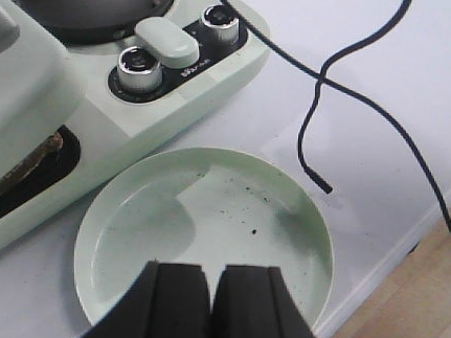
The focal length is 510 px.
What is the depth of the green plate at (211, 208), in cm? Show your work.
Physical size ≈ 18.2 cm
Opposite edges: (79, 234), (329, 238)
Size in the image = sqrt((329 - 79)^2 + (238 - 234)^2) = 250 px
Depth = focal length * physical size / size in the image = 510 * 18.2 / 250 = 37.1 cm
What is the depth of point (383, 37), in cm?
53.3
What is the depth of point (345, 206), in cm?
41.6
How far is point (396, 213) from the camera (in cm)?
41.4
